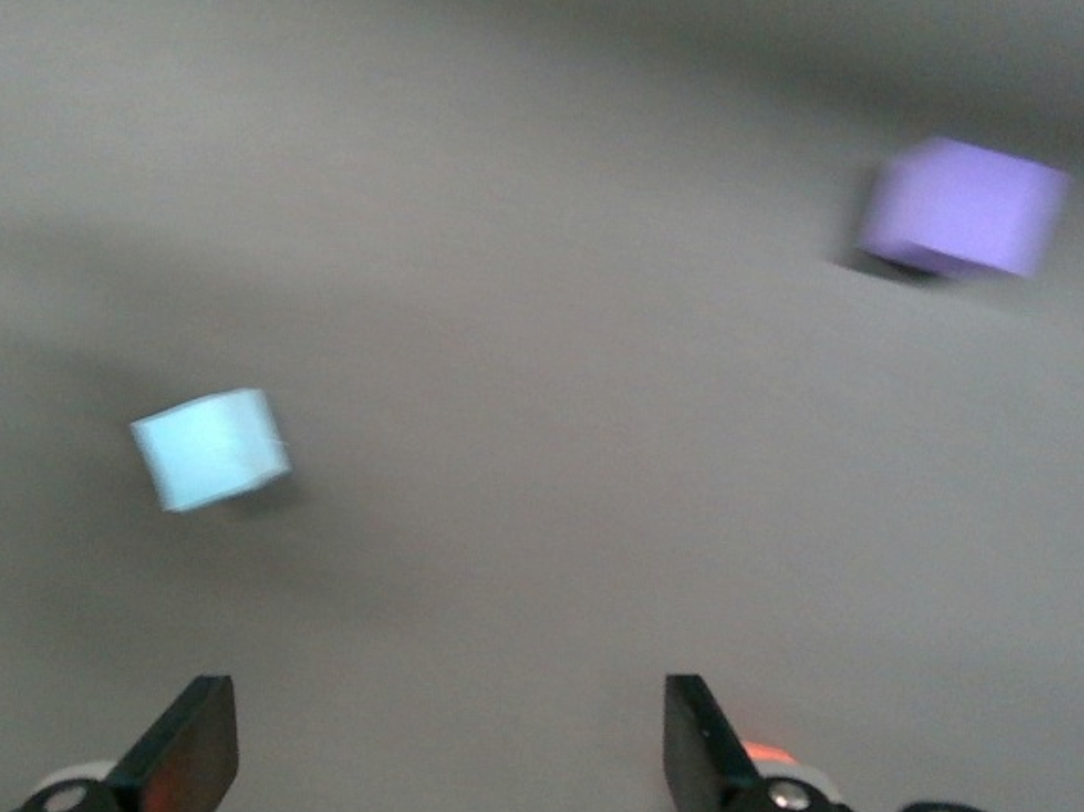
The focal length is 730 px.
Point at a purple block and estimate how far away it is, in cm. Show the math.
Position in the image: (956, 207)
Endpoints: (946, 272), (980, 148)
Size in pixels = √((980 − 946)² + (272 − 148)²) = 129 px
Actual size ≈ 7.2 cm
Distance from the camera = focal length × actual size ÷ size in pixels = 730 × 7.2 ÷ 129 = 40.7 cm
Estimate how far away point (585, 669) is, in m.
0.540
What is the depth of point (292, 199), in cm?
50.5
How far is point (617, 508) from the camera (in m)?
0.522
